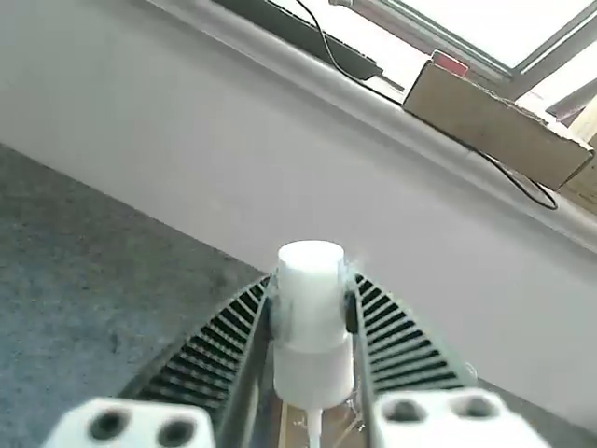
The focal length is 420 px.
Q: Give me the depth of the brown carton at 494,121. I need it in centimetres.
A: The depth is 45.1 centimetres.
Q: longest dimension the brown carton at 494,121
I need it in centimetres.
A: Estimated 20.7 centimetres.
